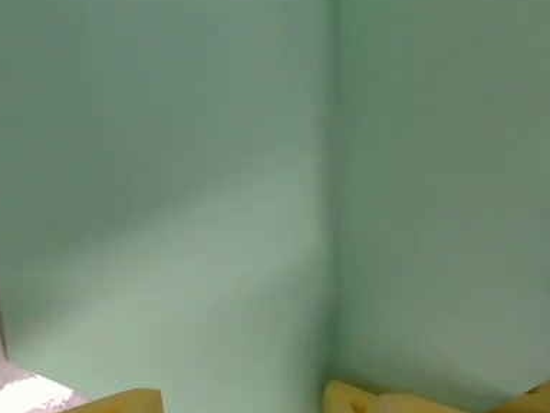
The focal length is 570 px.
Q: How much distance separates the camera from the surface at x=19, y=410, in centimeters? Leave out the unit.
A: 11.0
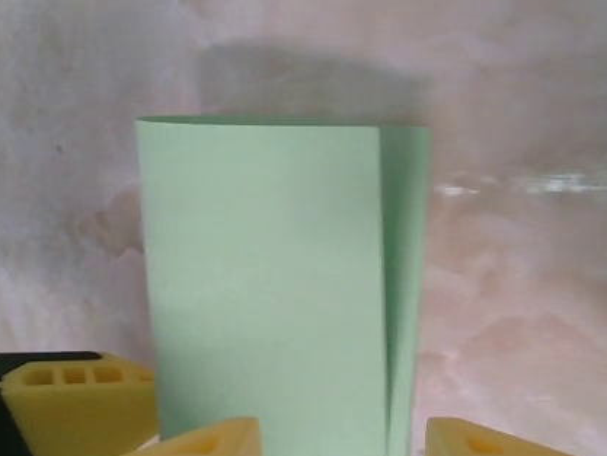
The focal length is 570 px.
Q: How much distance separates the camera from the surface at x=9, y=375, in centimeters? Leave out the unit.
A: 20.1
